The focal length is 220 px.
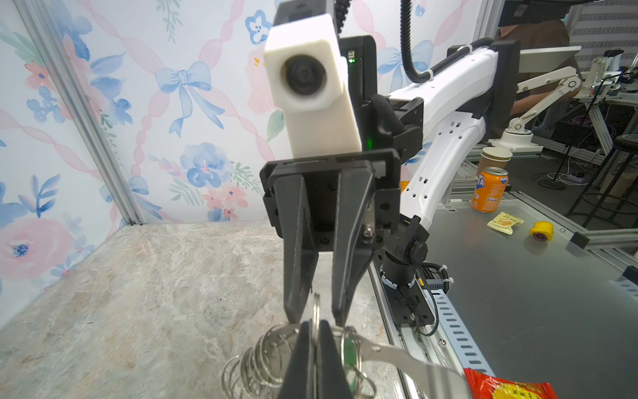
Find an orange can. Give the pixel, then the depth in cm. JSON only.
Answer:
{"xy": [489, 189], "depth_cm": 60.7}

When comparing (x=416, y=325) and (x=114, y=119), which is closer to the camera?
(x=416, y=325)

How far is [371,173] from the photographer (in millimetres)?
133

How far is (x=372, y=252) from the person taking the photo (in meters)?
0.15

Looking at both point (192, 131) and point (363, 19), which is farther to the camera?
point (192, 131)

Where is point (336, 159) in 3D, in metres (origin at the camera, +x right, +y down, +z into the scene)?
(0.014, -0.027, 0.149)

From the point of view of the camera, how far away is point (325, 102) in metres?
0.12

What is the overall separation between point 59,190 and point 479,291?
3.124 feet

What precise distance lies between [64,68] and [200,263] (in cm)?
53.8

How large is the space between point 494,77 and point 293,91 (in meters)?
0.38

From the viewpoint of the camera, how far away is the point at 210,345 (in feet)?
1.20

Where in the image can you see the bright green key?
(349, 352)

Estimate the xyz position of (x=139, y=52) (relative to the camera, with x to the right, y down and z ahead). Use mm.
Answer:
(-413, -332, 526)

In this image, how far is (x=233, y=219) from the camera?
2.424 ft

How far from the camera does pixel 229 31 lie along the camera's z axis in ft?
1.67

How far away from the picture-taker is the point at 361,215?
0.396 ft

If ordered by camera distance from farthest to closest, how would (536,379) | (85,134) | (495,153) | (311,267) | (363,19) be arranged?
(495,153) > (85,134) > (363,19) > (536,379) > (311,267)

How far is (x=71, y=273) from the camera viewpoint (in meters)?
0.52

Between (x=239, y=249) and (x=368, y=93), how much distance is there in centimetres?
46.7
